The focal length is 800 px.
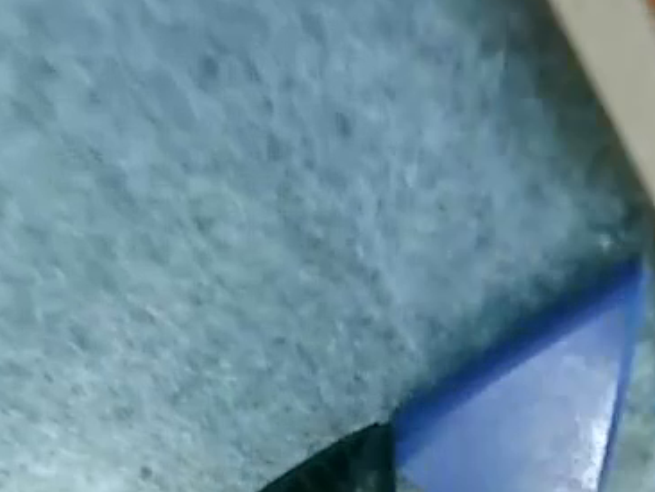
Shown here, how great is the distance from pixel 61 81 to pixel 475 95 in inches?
2.07

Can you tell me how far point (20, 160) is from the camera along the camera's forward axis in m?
0.116

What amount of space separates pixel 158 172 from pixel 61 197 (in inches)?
0.56

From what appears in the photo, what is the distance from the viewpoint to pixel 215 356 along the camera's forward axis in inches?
4.88

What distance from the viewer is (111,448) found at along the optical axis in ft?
0.441

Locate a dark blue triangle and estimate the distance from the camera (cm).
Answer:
(543,432), 11.1 cm

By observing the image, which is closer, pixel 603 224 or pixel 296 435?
pixel 603 224

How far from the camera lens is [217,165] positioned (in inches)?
4.39

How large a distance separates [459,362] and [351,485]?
0.024 meters

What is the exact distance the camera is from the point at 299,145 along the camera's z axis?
10.8cm

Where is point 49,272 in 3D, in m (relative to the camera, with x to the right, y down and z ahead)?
(-0.039, 0.004, 0.123)

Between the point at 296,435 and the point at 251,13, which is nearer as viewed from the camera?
the point at 251,13

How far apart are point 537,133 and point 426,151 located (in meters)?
0.015

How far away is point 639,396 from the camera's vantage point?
0.375 ft

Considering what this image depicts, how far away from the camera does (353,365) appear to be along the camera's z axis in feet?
0.396

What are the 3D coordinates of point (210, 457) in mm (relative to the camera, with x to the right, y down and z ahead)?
(-19, 34, 132)

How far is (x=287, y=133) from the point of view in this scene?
0.108m
